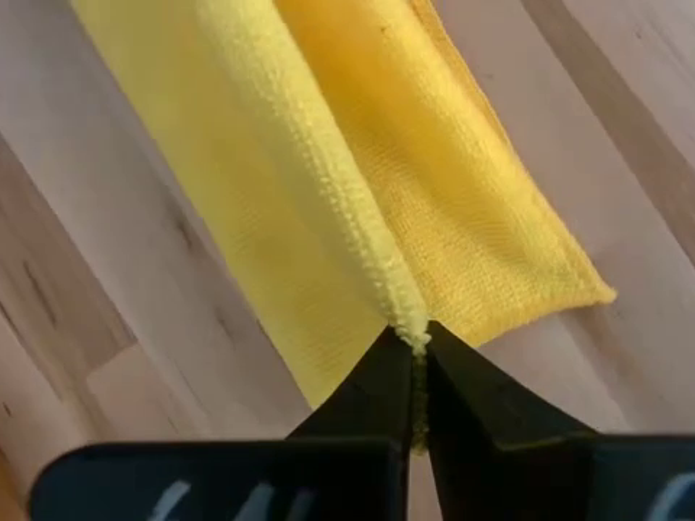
What's the spatial distance between point (x=474, y=371) and point (x=482, y=174)?
A) 79 millimeters B) 165 millimeters
A) 79 millimeters
How much distance separates the camera from point (x=613, y=355)?
A) 107 millimeters B) 152 millimeters C) 76 millimeters
B) 152 millimeters
Say whether point (x=12, y=489) is located less than 300 millimeters from the camera that shot this.
A) Yes B) No
A) Yes
From where this photo was taken, how far away is point (x=435, y=333)?
A) 96 millimeters B) 64 millimeters
A) 96 millimeters
Tell me the distance from the camera to point (x=671, y=463).
A) 9 millimeters B) 4 millimeters C) 33 millimeters D) 17 millimeters
C) 33 millimeters
What distance is point (x=191, y=485) from the camera at?
A) 17 millimeters B) 36 millimeters
B) 36 millimeters
Point (x=482, y=174) or point (x=474, y=371), which one's closer?
A) point (x=482, y=174) B) point (x=474, y=371)
B) point (x=474, y=371)
What's the spatial distance between point (x=12, y=489) and point (x=435, y=333)?
A) 128 millimeters B) 203 millimeters
B) 203 millimeters
